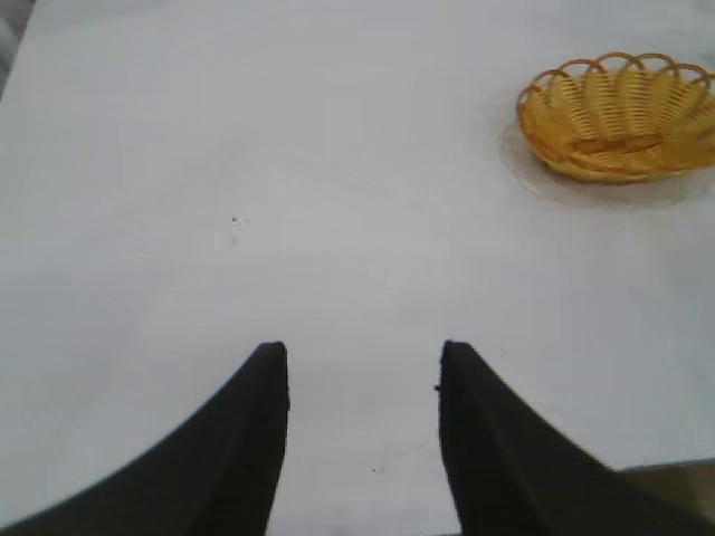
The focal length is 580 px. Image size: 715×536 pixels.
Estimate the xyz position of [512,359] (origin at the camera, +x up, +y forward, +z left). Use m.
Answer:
(-0.064, 0.352, -0.090)

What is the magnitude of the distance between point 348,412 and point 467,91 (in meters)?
0.30

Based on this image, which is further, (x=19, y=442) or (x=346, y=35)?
(x=346, y=35)

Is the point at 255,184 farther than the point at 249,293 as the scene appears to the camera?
Yes

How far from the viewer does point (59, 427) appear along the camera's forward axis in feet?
1.08

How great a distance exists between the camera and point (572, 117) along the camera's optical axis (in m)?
0.46

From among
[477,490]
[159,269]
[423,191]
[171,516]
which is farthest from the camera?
[423,191]

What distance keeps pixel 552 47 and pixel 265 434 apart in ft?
1.70

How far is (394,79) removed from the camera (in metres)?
0.50

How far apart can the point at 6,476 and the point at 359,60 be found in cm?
40.4

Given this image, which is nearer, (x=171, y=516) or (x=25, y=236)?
(x=171, y=516)

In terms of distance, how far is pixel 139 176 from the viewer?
438 millimetres

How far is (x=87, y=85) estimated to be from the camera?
0.50 m

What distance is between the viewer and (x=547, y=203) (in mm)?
423

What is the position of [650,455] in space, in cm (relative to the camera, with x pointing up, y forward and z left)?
(-11.0, 31.8, -15.6)

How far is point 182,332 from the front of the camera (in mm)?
364

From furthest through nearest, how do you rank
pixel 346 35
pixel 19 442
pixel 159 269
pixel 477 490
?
pixel 346 35, pixel 159 269, pixel 19 442, pixel 477 490

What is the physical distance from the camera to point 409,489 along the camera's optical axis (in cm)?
31.0

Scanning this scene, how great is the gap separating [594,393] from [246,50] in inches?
15.94

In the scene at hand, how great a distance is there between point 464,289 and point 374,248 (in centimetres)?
6.8

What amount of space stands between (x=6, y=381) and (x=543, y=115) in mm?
410

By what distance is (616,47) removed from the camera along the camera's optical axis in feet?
1.74

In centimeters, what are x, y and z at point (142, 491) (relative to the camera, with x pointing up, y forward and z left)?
(-2.8, 6.9, 2.6)
